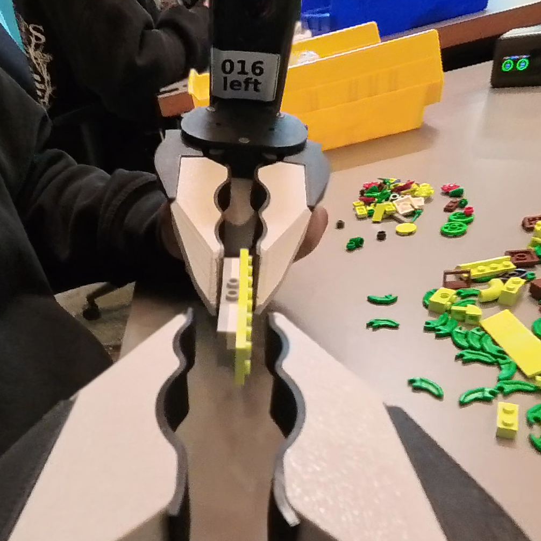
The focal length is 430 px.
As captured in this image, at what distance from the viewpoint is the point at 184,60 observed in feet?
3.044

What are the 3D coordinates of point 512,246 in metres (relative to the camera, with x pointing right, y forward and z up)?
(0.172, 0.339, 0.011)

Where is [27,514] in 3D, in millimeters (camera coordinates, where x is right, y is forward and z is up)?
(-39, 60, -39)

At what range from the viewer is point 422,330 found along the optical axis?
0.272 m

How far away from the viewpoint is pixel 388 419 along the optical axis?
88 mm

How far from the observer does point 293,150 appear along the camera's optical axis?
0.848 ft

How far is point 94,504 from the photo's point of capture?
6.3 centimetres

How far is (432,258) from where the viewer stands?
34.4cm

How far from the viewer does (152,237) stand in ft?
1.127

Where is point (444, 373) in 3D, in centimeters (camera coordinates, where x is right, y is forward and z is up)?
(9.4, 23.8, -5.9)

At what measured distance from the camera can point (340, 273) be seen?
0.345 m

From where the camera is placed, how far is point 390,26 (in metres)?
0.887
